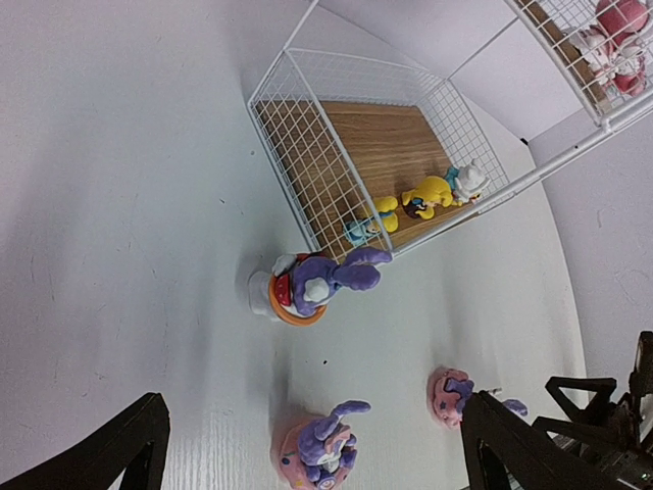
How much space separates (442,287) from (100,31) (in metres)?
0.47

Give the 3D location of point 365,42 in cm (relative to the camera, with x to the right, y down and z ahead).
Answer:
(8.3, -33.6, 52.4)

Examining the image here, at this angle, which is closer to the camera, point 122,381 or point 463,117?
point 122,381

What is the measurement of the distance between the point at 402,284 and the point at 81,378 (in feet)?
0.98

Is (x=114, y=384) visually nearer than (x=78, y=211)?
Yes

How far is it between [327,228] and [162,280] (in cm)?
14.7

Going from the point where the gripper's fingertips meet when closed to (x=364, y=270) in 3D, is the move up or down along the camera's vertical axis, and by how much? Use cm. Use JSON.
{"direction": "up", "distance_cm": 3.6}

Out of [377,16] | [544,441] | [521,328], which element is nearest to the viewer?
[544,441]

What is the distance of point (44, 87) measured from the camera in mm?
219

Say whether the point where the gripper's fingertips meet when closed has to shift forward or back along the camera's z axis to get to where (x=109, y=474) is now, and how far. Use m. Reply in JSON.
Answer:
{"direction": "back", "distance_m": 0.035}

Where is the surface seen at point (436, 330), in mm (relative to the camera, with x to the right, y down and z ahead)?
(129, 98, 352)

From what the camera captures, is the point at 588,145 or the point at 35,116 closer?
the point at 588,145

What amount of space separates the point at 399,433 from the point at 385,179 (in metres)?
0.26

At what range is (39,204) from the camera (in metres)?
0.19

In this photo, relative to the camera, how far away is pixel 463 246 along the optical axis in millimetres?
441

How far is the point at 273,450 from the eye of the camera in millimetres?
220

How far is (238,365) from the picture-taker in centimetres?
23.4

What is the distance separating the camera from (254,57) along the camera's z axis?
1.197ft

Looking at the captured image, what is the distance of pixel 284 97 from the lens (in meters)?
0.35

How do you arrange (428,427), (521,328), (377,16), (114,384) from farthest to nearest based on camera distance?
1. (377,16)
2. (521,328)
3. (428,427)
4. (114,384)

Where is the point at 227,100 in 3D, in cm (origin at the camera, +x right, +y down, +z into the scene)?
(-9.0, -13.8, 32.0)

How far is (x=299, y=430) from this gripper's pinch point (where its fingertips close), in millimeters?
151

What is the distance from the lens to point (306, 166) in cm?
32.3

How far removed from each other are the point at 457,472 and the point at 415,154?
1.276 ft

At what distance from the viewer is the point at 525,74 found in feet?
2.12

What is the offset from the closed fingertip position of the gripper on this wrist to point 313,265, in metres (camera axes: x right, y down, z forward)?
(-0.002, -0.037, 0.122)

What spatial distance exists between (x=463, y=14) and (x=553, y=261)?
0.53m
